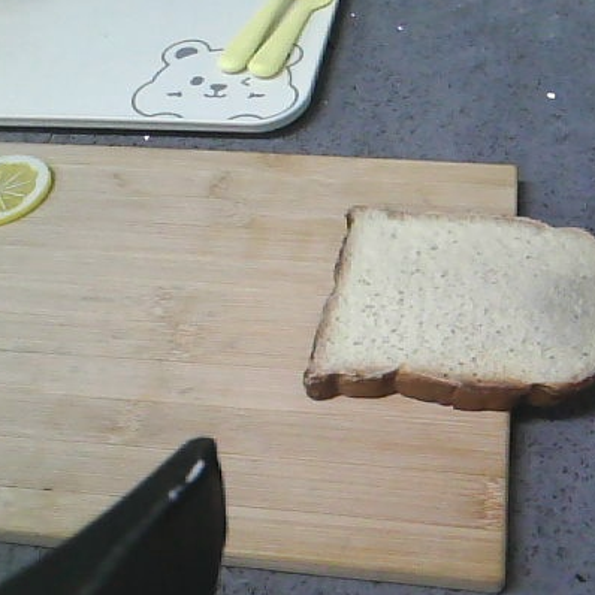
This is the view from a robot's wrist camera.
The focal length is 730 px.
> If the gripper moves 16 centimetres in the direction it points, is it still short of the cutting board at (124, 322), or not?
yes
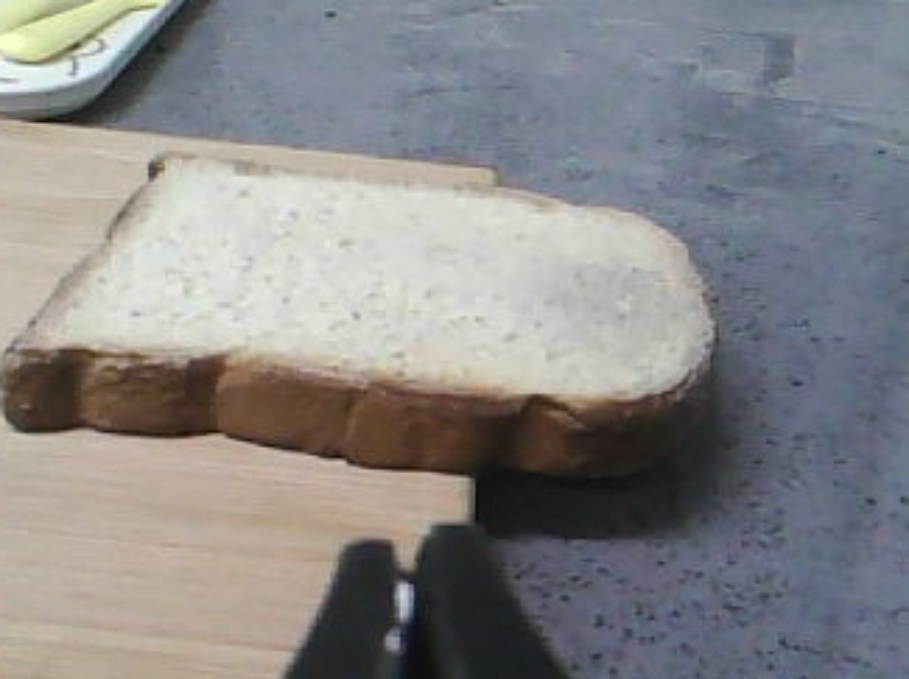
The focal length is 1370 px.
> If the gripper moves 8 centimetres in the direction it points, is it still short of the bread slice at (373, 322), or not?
yes
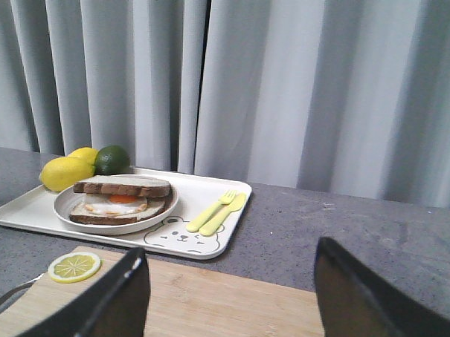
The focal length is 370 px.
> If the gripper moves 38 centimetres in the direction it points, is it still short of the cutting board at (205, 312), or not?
no
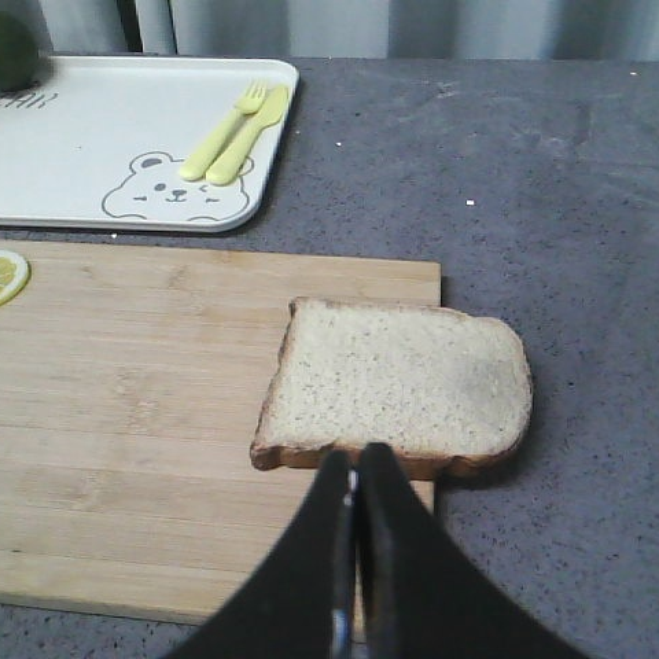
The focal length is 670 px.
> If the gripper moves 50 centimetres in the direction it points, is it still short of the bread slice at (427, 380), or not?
no
